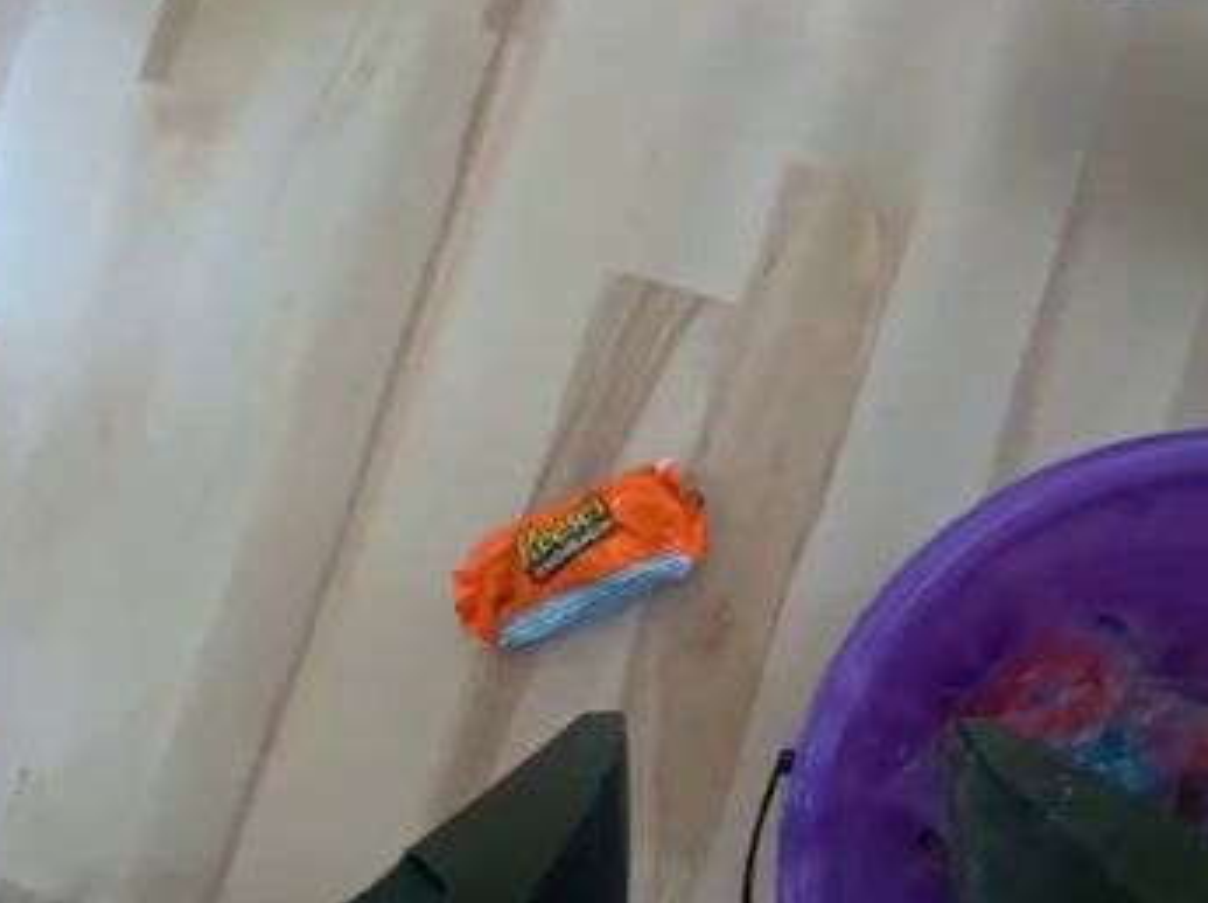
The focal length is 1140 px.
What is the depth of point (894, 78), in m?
0.353
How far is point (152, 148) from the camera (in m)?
0.377
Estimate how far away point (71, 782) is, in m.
0.364
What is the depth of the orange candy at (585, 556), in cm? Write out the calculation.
Physical size ≈ 7.9 cm
Edge pixels: (460, 611), (701, 506)
Size in pixels = √((701 − 460)² + (611 − 506)²) = 263 px
Distance from the camera = focal length × physical size ÷ size in pixels = 1140 × 7.9 ÷ 263 = 34.2 cm
